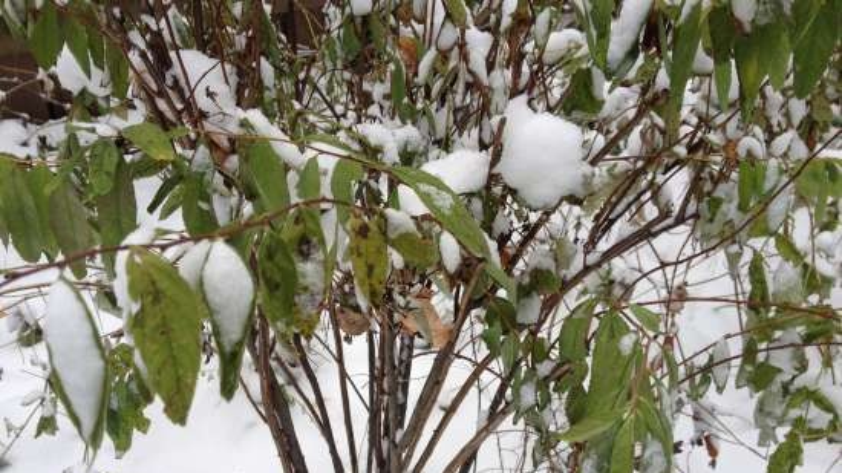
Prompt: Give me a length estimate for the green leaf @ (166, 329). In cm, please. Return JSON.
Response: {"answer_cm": 7.6}

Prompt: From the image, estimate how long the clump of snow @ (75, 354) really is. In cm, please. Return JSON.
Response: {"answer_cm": 6.9}

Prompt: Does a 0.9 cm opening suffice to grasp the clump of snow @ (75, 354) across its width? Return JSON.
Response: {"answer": false}

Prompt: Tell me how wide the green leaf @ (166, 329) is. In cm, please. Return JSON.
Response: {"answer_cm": 3.3}

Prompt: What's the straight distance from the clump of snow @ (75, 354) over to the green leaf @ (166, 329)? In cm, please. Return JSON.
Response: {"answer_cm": 3.8}

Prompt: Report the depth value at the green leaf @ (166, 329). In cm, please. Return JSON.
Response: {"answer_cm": 44.2}

